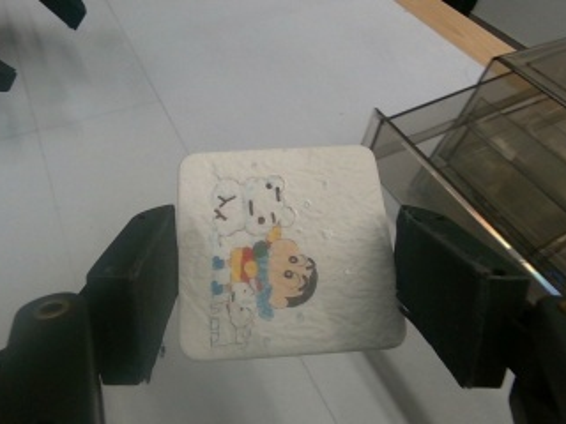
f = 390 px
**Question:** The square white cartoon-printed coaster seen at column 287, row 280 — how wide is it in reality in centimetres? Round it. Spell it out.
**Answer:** Five centimetres

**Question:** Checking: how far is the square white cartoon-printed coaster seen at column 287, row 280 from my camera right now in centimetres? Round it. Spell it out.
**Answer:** Nine centimetres

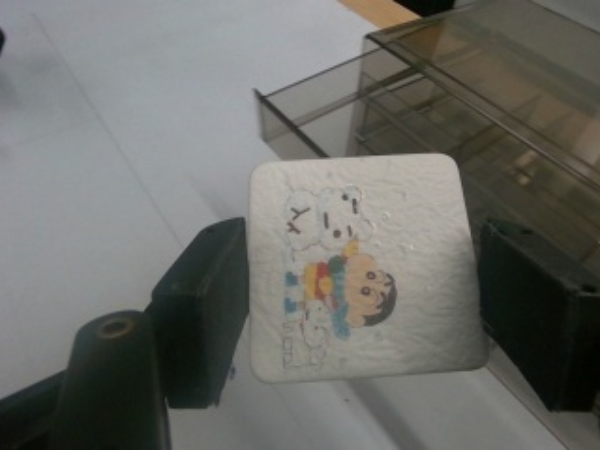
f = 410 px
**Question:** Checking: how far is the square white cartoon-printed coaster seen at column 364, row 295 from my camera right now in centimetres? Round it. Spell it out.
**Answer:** Nine centimetres

